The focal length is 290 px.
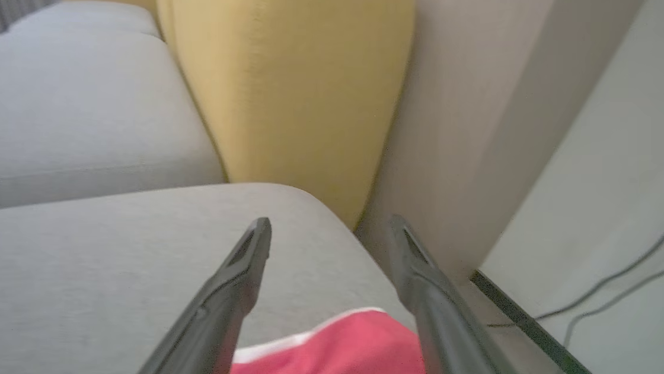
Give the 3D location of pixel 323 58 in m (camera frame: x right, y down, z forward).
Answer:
(-0.012, -0.187, 0.436)

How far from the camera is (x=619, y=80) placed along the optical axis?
0.51 meters

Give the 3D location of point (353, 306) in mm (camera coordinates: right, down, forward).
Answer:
(19, 104, 250)

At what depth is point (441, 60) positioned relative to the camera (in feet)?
1.60

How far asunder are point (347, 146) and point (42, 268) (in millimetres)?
444

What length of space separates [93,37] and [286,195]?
3.070ft

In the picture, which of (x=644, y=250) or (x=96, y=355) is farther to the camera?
(x=644, y=250)

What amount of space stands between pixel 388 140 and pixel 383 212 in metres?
0.17

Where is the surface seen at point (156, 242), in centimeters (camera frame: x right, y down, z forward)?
(-16.1, 5.1, 26.1)

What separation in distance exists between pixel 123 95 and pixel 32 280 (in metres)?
0.47

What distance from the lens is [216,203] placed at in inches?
13.13

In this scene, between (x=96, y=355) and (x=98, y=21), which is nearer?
(x=96, y=355)

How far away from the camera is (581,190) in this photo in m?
0.58

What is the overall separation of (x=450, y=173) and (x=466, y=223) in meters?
0.13

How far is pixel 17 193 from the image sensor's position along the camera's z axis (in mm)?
361

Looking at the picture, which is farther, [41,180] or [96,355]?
[41,180]

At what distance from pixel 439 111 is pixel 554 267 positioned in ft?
1.50

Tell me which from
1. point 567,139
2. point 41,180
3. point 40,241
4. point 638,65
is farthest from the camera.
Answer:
point 567,139

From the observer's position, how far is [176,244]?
0.26 metres

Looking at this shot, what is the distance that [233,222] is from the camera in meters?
0.31

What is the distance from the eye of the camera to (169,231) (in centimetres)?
27.6

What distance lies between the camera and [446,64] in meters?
0.48

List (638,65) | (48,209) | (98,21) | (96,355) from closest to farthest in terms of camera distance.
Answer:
(96,355), (48,209), (638,65), (98,21)
